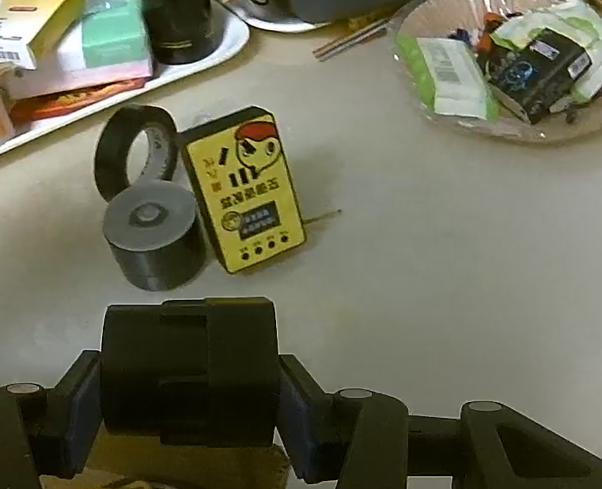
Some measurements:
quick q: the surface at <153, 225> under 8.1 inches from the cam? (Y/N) N
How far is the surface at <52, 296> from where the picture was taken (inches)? Roughly 14.3 inches from the viewpoint.
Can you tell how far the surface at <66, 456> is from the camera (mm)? Its depth is about 87 millimetres.
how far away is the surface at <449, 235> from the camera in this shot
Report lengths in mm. That's 377 millimetres.
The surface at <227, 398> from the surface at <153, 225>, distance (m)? ~0.247 metres
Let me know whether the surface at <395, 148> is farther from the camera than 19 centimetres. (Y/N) Y
